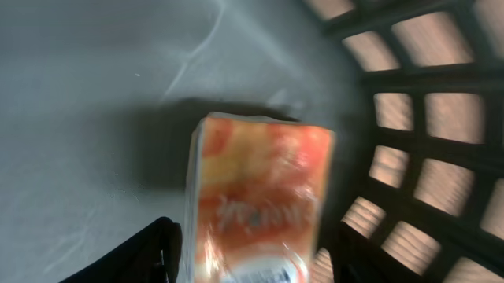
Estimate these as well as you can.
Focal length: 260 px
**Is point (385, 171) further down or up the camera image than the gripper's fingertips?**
Up

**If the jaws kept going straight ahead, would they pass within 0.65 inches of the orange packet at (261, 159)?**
No

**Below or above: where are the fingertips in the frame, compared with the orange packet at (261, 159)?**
Below

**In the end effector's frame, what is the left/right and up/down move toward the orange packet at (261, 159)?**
Right by 0.2 inches and up by 1.0 inches

